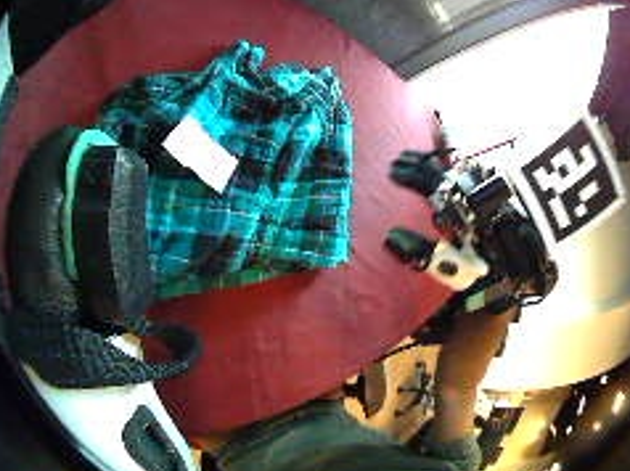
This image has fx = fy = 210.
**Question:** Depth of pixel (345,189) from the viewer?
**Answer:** 261 millimeters

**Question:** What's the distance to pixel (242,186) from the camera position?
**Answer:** 177 millimeters

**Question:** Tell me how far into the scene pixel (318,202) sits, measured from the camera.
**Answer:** 243 millimeters

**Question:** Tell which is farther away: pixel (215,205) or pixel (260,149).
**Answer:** Pixel (260,149)

